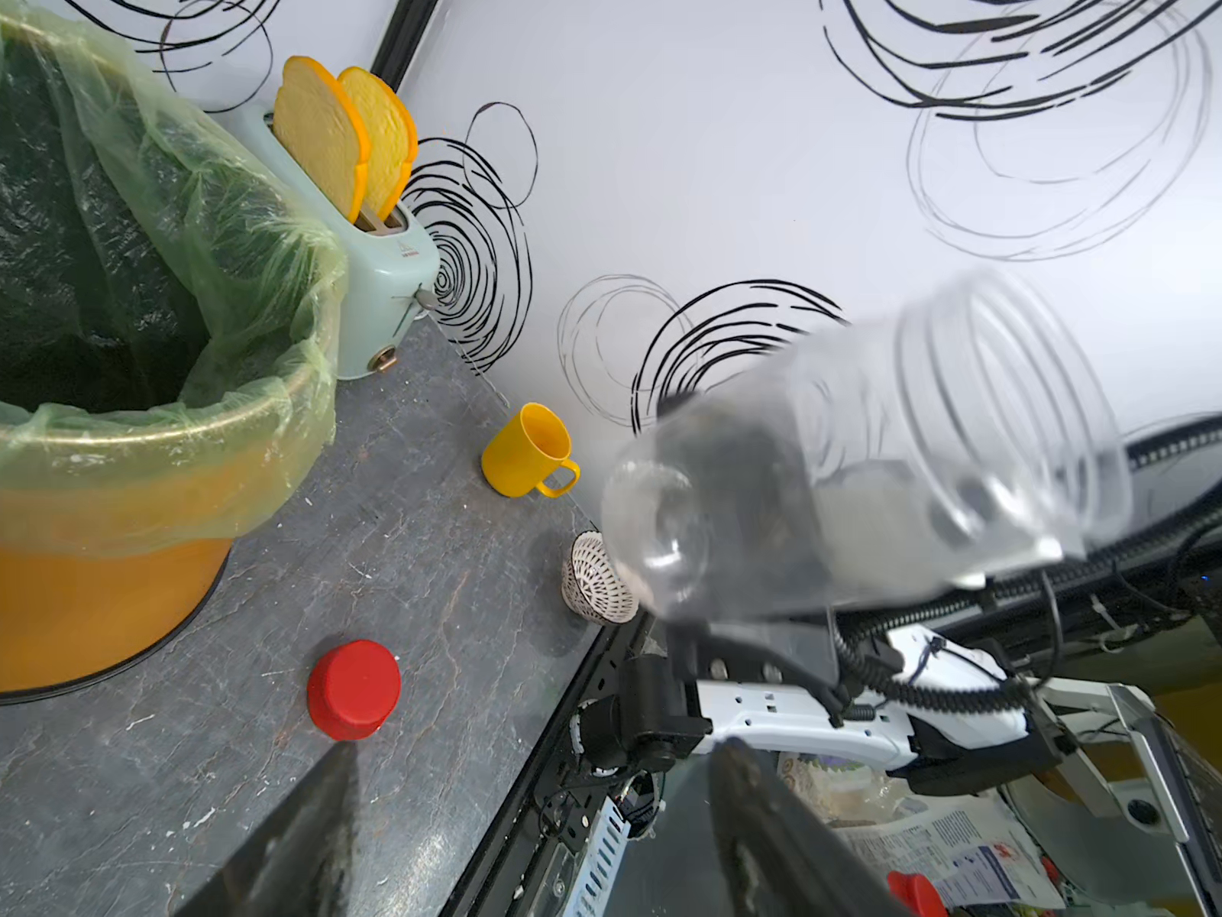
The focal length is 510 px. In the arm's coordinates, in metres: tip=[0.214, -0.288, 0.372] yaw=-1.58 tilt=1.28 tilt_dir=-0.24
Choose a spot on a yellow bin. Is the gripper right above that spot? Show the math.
Yellow bin: pixel (5, 604)
Where the gripper would land: (173, 893)
Offset right in the image ≈ -0.127 m
Offset up in the image ≈ 0.085 m
Image right, in the arm's axes = (cos(yaw), sin(yaw)) = (cos(-1.58), sin(-1.58)) = (-0.009, -1.000)
Image up, in the arm's axes = (-sin(yaw), cos(yaw)) = (1.000, -0.009)
Move = offset right × image right + offset up × image up = -0.127 × (-0.009, -1.000) + 0.085 × (1.000, -0.009) = (0.086, 0.126) m
Goal = tip + move = (0.214, -0.288) + (0.086, 0.126) = (0.300, -0.162) m
Distance to move = √(0.086² + 0.126²) = 0.153 m
Lined up (within 0.02 m)? 0.153 ≥ 0.02, so no
